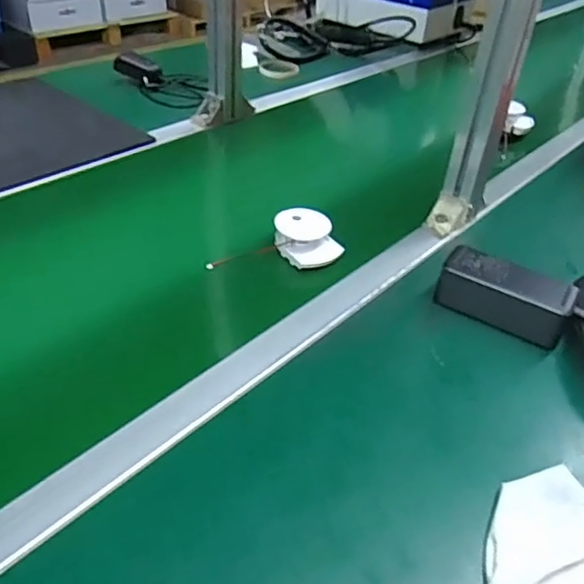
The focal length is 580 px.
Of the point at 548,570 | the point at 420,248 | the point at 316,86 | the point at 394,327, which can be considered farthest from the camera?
the point at 316,86

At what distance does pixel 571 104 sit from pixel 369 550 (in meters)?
2.557

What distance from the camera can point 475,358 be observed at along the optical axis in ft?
1.866

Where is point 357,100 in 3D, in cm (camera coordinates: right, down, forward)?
(17.1, -50.3, 152.3)

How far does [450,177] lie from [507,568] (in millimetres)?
475

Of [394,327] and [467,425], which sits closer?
[467,425]

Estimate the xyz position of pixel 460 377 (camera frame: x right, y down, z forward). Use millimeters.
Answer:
(160, 80, 553)

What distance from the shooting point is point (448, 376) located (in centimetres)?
55.2

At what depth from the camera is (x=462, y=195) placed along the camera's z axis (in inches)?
28.34

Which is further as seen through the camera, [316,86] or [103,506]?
[316,86]

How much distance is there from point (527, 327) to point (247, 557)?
1.151ft

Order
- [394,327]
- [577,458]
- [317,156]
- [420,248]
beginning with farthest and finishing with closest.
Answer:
[317,156]
[420,248]
[394,327]
[577,458]

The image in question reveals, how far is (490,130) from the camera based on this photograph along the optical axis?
673 millimetres

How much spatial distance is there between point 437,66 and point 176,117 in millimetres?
758

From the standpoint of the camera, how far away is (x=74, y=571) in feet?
1.231

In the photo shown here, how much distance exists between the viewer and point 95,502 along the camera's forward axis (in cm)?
40.8

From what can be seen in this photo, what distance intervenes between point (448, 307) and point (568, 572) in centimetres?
27.7

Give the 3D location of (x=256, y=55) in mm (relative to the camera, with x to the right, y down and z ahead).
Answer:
(-76, -512, 1256)

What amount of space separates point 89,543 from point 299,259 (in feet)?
1.224

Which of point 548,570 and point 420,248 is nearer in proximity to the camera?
point 548,570

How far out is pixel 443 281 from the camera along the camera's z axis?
0.607 metres

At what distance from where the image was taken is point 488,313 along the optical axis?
0.591 meters

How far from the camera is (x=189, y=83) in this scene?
1084 millimetres
